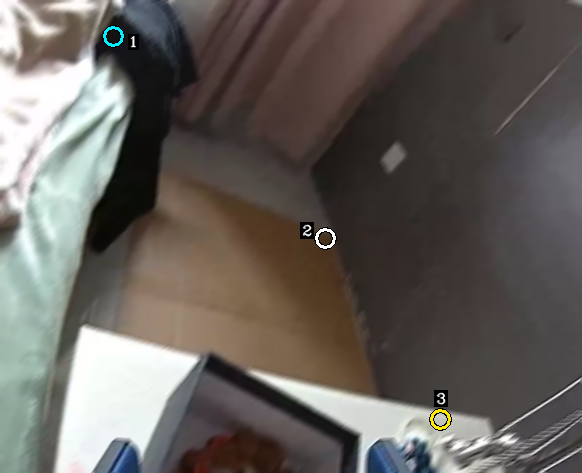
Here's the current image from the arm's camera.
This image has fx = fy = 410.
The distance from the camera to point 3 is 35.9 centimeters.
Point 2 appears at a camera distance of 145.7 centimeters.
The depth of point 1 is 52.9 centimeters.
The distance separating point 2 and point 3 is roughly 111.1 centimeters.
